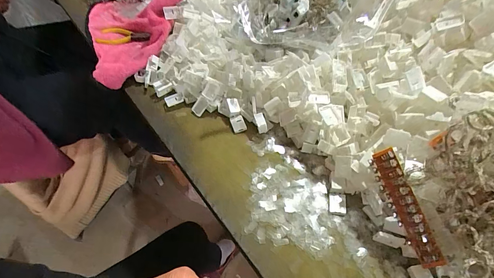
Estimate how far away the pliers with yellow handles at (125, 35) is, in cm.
55.4
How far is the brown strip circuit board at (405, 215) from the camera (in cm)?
29.1
